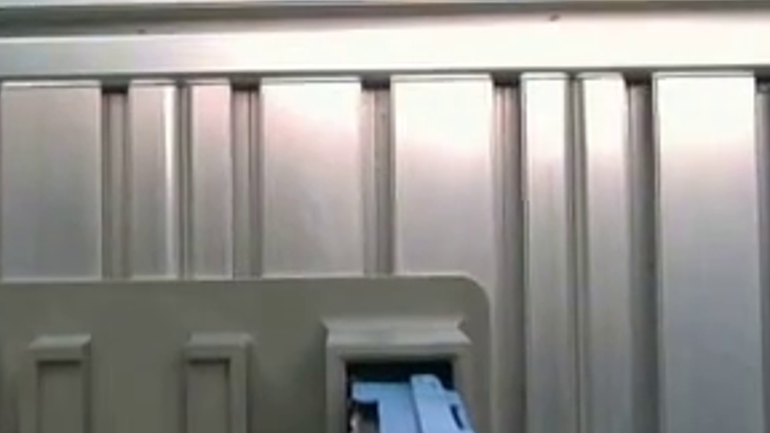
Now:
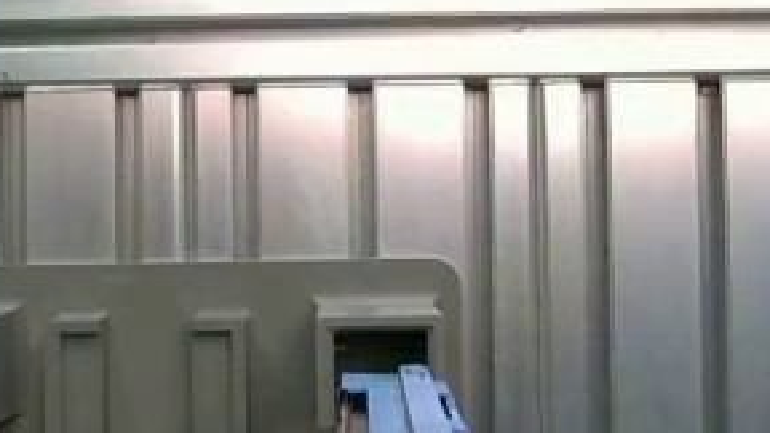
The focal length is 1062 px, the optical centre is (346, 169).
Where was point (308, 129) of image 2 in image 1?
[318, 130]
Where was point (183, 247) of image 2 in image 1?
[176, 262]
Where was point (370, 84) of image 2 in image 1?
[387, 79]
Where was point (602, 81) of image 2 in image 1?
[649, 76]
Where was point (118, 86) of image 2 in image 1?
[105, 82]
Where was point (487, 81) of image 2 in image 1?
[519, 76]
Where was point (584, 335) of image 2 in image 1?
[629, 363]
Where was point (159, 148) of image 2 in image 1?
[150, 151]
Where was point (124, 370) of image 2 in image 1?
[109, 402]
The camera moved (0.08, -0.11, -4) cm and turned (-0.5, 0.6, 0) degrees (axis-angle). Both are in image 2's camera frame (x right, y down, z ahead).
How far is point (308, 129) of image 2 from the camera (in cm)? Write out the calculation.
Match in image 1: (318, 130)
Lens distortion: small
With the camera's turn undone = (318, 130) rotated by (0.5, -0.6, 0) degrees = (307, 121)
Parallax in y = 121 - 129 = -8 px, too small to triangulate
Depth ~ 35.7 cm
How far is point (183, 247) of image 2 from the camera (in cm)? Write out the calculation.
Match in image 1: (176, 262)
Lens distortion: small
With the camera's turn undone = (176, 262) rotated by (0.5, -0.6, 0) degrees = (165, 253)
Parallax in x = 165 - 183 = -18 px
Pixels from centre = 165 - 346 = -181 px
Depth = (focal length * move right - pixels from centre * move ahead) / parallax = (1062 * 0.08 - (-181) * (-4)) / (-18) = (84.96 - 724) / (-18) = -639.04 / (-18) = 35.5 cm
